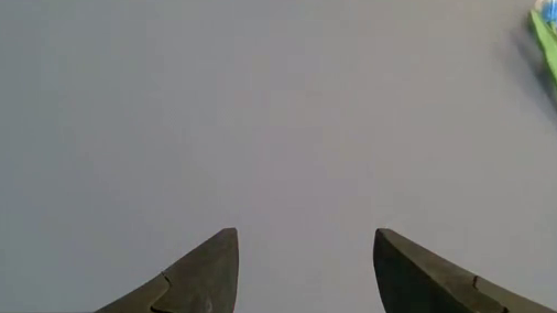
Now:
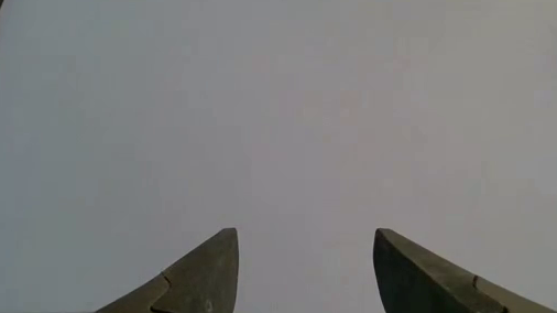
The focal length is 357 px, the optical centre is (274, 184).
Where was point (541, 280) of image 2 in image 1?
[478, 271]
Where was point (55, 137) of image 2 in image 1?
out of view
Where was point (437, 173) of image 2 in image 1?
[381, 173]
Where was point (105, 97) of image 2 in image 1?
[42, 105]
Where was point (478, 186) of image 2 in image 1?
[419, 185]
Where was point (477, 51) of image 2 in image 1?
[416, 55]
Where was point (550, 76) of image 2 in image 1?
[482, 79]
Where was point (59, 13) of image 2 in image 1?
out of view
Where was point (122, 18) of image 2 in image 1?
[61, 23]
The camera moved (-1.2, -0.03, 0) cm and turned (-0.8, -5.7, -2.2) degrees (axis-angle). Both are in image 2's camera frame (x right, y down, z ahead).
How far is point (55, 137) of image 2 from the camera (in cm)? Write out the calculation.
Match in image 1: out of view, so can't triangulate
Estimated depth: about 28.1 cm
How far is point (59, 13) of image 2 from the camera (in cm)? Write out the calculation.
Match in image 1: out of view, so can't triangulate
Estimated depth: about 35.3 cm
